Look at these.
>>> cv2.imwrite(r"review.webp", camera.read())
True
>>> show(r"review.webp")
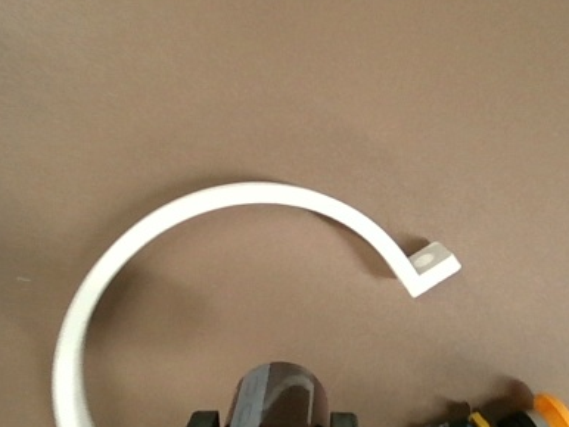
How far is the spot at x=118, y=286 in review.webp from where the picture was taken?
24.0 centimetres
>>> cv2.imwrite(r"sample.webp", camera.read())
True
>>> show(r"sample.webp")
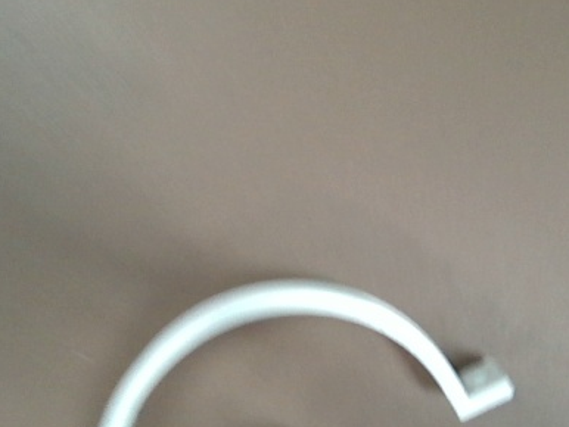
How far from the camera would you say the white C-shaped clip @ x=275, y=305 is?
22.1 centimetres
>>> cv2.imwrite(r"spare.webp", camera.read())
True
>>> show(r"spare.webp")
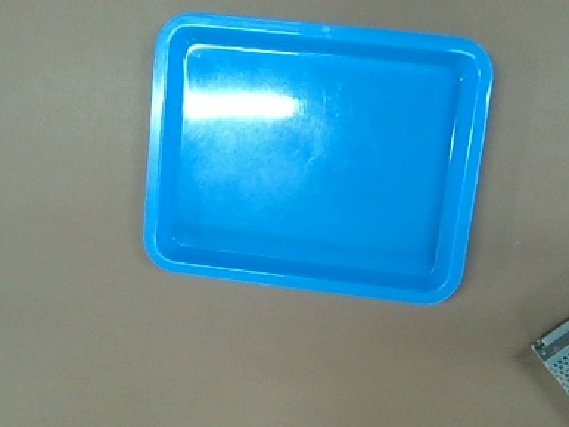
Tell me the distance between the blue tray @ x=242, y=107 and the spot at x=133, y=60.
12.8 centimetres
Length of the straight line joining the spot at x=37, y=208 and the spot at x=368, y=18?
41.5 centimetres
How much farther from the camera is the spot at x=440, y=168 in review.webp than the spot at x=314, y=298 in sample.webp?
3.8 centimetres
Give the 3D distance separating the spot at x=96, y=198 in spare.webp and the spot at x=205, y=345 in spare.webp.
20.5 centimetres
